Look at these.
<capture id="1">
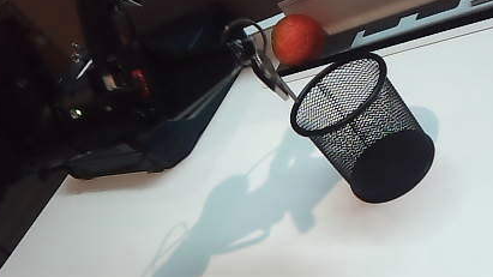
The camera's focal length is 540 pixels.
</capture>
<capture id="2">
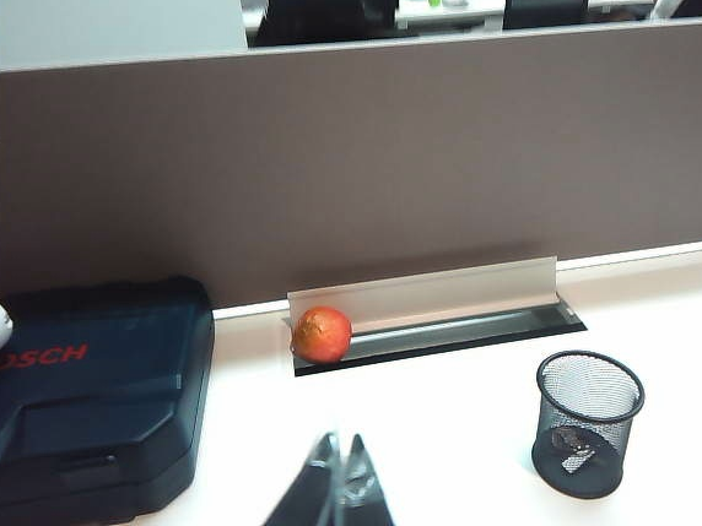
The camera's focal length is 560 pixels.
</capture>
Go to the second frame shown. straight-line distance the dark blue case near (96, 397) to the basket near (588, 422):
433 mm
